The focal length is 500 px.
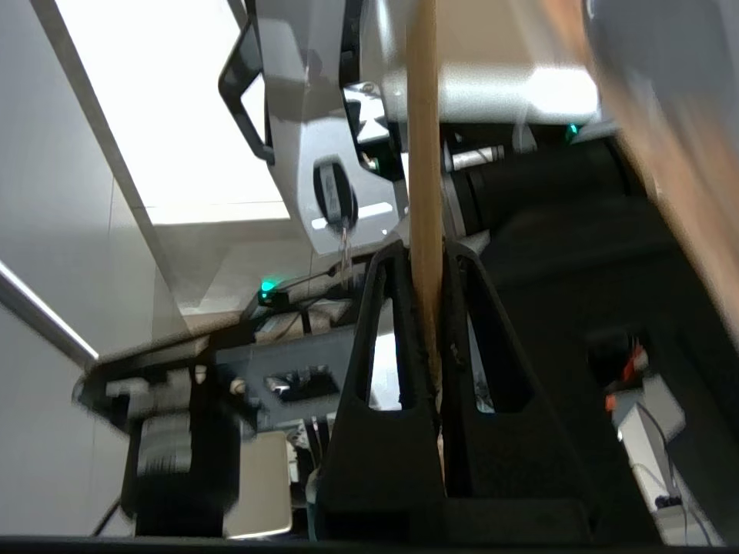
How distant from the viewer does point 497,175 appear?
389 millimetres

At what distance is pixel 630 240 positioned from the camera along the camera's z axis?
33.4 centimetres

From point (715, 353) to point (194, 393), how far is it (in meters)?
0.349

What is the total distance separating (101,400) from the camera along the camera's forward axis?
1.223 ft

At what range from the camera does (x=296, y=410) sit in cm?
39.9

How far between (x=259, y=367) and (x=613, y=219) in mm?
274

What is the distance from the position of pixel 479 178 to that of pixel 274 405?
242 mm

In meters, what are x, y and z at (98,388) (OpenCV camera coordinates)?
(-0.203, 0.084, 0.373)

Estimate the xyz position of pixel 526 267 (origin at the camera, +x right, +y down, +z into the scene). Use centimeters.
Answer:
(10.6, -0.6, 33.3)

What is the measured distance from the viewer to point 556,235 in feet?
1.137

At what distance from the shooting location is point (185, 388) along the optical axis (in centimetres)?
37.2

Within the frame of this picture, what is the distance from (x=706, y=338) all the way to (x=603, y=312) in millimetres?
60

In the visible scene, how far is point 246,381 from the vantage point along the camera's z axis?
379 mm

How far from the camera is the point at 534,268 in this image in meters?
0.332
